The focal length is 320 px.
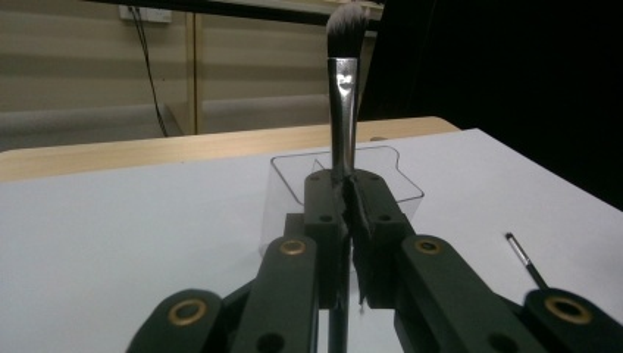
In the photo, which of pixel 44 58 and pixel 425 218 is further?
pixel 44 58

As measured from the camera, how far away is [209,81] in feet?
4.804

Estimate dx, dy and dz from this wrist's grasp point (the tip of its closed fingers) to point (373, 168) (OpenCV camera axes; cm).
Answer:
(5.0, -1.4, 19.5)

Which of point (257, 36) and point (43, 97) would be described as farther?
point (257, 36)

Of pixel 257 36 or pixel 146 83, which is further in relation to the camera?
pixel 257 36

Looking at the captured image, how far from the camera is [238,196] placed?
35.6 centimetres

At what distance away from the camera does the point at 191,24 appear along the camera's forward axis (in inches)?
50.03

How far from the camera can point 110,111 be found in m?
1.334

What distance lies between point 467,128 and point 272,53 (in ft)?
3.136

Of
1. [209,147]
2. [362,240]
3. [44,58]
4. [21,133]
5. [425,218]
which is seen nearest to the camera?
[362,240]

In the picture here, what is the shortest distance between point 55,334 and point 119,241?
0.271 feet

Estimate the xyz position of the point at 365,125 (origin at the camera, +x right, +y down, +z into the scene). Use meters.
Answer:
(0.107, -0.099, 0.628)

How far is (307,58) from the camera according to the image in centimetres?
166.5

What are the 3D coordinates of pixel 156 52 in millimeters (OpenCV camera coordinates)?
(-615, -493, 1261)

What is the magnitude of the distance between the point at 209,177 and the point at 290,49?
1363 mm

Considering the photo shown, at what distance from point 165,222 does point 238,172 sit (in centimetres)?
11.1

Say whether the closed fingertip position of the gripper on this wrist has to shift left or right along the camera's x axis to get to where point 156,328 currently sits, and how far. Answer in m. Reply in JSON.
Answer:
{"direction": "left", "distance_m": 0.036}

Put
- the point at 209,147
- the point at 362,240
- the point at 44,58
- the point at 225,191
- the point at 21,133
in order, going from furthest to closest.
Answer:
1. the point at 21,133
2. the point at 44,58
3. the point at 209,147
4. the point at 225,191
5. the point at 362,240

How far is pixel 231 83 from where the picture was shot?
1527mm

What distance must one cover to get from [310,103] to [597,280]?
1640mm

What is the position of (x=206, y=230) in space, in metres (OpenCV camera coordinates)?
(-0.101, 0.053, 0.307)

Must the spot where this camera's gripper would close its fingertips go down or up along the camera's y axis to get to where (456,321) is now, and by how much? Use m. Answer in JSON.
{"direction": "down", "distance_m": 0.017}

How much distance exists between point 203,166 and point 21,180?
19.0 centimetres

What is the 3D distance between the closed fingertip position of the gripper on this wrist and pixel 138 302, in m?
0.207

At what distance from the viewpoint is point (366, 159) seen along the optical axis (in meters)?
0.300

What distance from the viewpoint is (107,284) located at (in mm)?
244

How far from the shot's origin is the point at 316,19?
1.128 metres
